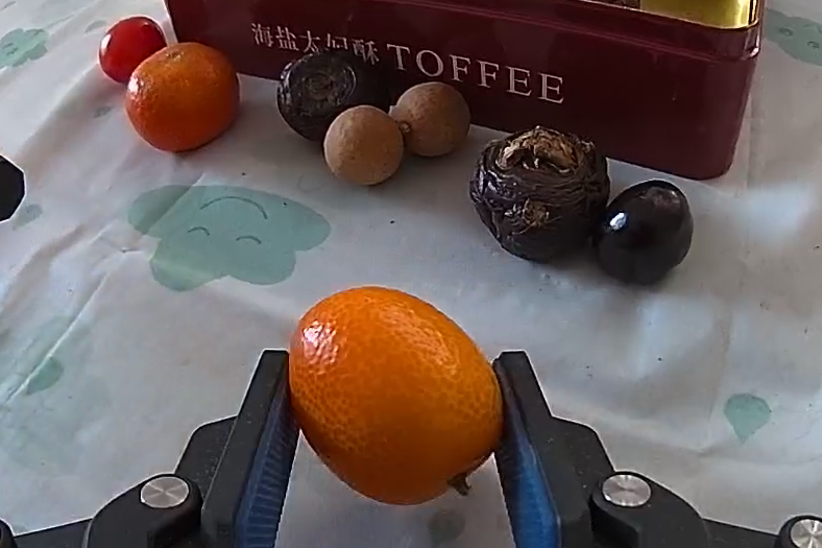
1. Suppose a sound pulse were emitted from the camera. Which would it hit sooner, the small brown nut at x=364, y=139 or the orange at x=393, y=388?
the orange
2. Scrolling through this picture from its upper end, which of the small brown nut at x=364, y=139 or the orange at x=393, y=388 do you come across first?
the small brown nut
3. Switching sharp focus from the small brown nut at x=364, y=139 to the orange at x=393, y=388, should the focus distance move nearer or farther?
nearer
